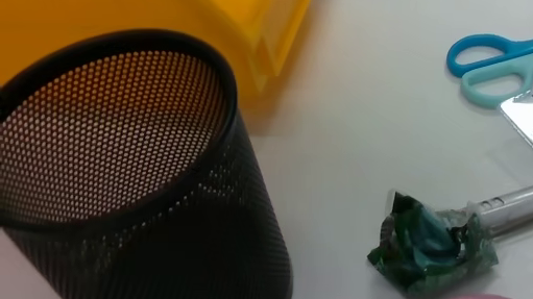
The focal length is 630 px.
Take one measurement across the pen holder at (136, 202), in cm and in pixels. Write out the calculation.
Actual size ≈ 7.5 cm
Edges: (20, 248), (261, 175)
Size in pixels = √((261 - 20)² + (248 - 175)²) = 252 px
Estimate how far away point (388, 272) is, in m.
0.25
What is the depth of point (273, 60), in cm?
30.0
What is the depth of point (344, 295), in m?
0.25
